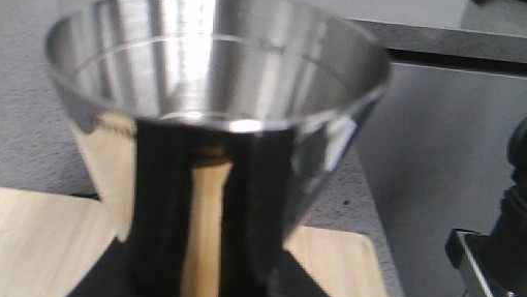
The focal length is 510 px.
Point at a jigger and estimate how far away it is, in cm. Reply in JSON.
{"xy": [215, 102], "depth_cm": 10.2}
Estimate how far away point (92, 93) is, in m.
0.084
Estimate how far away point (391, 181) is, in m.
0.870
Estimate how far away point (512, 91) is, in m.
0.769
